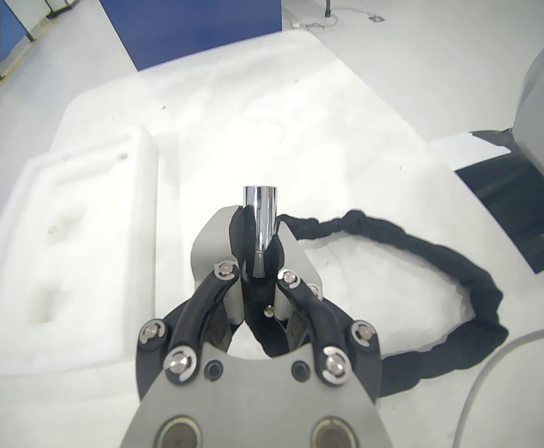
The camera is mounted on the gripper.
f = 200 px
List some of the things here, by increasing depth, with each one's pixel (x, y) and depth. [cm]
white foam tray: [77, 225]; 23.7 cm
blue panel: [152, 32]; 45.8 cm

